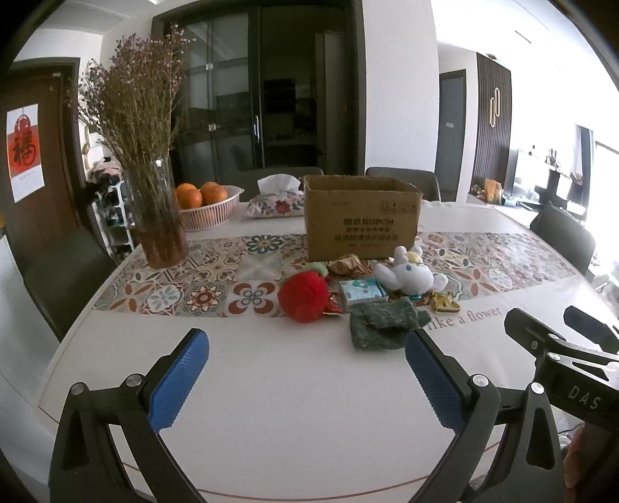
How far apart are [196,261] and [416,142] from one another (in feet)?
5.56

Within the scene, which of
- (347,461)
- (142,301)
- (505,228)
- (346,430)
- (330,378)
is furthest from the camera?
(505,228)

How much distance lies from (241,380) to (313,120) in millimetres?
1813

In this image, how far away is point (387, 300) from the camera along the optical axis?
1.212ft

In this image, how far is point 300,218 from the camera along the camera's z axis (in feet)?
2.32

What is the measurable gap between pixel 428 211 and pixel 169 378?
2.878 feet

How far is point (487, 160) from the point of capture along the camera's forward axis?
2.17 m

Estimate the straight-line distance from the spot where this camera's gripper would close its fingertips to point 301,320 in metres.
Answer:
0.22

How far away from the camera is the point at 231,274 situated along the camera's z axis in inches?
18.35

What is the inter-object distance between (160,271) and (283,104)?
158.7 cm

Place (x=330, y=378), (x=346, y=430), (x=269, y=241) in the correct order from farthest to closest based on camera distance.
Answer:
(x=269, y=241) > (x=330, y=378) > (x=346, y=430)

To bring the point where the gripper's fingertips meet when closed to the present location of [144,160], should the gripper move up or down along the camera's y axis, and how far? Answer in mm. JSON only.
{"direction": "up", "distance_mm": 241}

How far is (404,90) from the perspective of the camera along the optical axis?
125.4 centimetres

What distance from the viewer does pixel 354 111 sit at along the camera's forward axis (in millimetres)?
1437

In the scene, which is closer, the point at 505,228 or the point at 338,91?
the point at 505,228

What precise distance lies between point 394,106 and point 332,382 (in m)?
1.74

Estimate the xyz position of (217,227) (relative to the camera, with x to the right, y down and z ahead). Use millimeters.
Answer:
(-266, -106, 669)

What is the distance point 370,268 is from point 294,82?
5.462 ft

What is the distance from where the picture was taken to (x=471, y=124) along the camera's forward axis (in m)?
2.05

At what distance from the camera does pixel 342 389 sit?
10.17 inches

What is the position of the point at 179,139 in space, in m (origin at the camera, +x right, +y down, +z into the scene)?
(-0.988, -0.961, 1.469)

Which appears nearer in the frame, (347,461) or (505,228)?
(347,461)

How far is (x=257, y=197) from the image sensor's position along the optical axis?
0.72m

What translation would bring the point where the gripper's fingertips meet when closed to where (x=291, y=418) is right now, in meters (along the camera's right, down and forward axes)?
(-0.018, 0.140, 0.097)

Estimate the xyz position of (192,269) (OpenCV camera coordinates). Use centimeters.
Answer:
(-25.2, 1.3, 48.4)

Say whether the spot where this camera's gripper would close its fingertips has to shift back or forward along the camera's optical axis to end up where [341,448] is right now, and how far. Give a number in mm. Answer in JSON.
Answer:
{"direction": "forward", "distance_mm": 64}

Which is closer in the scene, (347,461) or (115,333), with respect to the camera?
(347,461)
